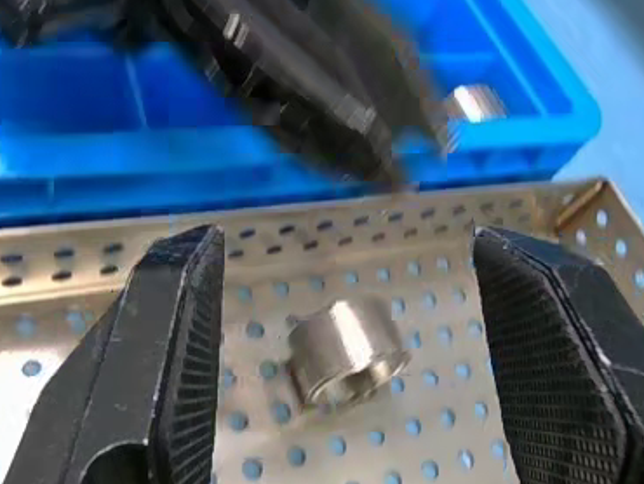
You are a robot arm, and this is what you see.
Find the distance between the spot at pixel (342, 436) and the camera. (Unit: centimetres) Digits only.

22.0

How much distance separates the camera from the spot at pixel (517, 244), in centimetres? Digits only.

8.8

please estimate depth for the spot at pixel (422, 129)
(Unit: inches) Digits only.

6.4

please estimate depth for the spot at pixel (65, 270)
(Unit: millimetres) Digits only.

208

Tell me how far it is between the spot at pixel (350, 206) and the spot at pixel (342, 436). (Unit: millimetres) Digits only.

74

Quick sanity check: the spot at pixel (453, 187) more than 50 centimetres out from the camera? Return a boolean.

False

